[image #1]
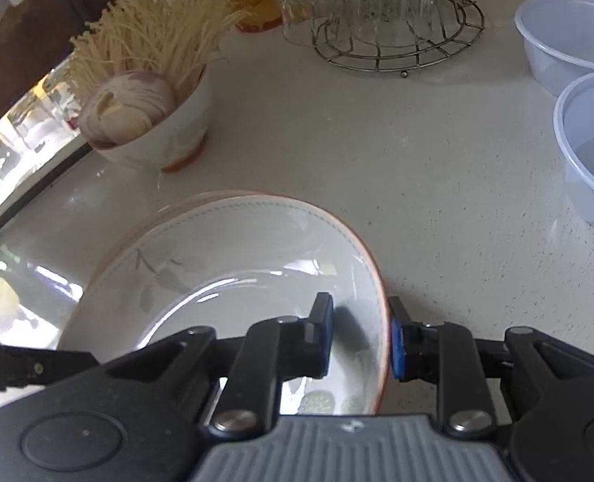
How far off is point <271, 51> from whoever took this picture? 38.6 cm
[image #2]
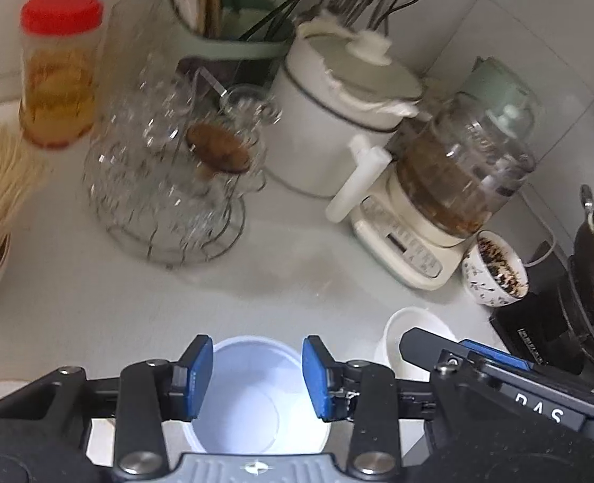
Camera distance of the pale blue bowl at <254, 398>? 33.7 cm
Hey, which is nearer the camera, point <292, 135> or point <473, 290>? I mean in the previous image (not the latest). point <473, 290>
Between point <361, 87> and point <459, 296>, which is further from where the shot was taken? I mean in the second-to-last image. point <361, 87>
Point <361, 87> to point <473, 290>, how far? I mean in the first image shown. 19.6 cm
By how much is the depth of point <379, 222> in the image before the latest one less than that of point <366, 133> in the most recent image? 21.3 cm
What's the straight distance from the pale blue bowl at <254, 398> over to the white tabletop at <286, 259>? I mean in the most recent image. 16.7 cm
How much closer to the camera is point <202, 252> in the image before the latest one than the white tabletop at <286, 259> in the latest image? 24.7 cm
